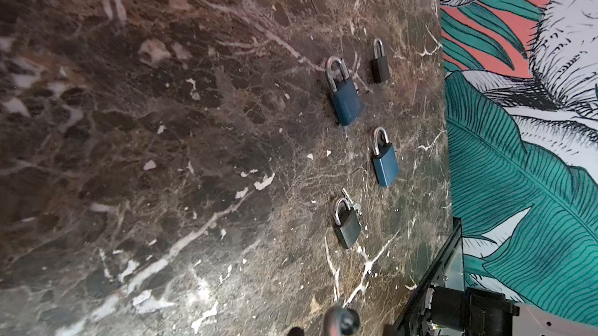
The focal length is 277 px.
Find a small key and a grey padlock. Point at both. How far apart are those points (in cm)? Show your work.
Small key: pixel (346, 195), depth ≈ 30.5 cm
Grey padlock: pixel (347, 229), depth ≈ 29.0 cm
Offset in the image plane ≈ 3.2 cm
Depth offset = 30.5 - 29.0 = 1.5 cm
Straight-line distance = sqrt(offset in the image plane^2 + depth offset^2) = sqrt(3.2^2 + 1.5^2) = 3.5 cm
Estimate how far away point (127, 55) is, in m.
0.143
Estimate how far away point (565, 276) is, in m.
0.646
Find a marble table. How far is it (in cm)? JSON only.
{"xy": [123, 157], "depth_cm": 14.2}
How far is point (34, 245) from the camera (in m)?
0.117
